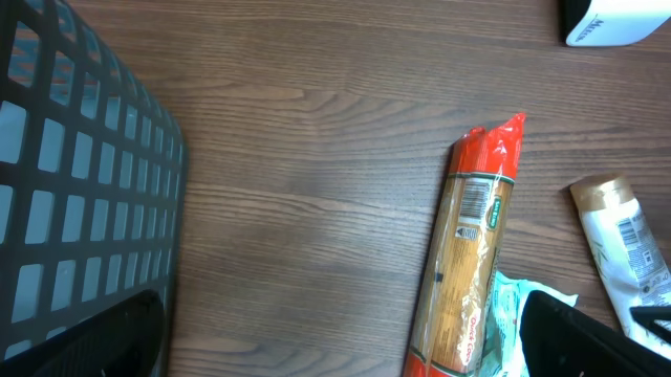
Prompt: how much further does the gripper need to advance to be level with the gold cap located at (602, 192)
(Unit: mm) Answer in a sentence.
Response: The forward distance from the fingertips along the approach axis to the gold cap located at (602, 192) is 221 millimetres.

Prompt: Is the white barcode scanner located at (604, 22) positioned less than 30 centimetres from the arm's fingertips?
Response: No

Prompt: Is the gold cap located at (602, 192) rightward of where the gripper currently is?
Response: Yes

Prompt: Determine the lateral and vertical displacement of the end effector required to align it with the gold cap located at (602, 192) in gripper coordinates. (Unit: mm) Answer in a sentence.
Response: It's 256 millimetres to the right and 73 millimetres down in the gripper's frame.

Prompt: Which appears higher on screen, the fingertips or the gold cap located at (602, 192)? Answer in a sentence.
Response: The gold cap located at (602, 192) is higher in the picture.

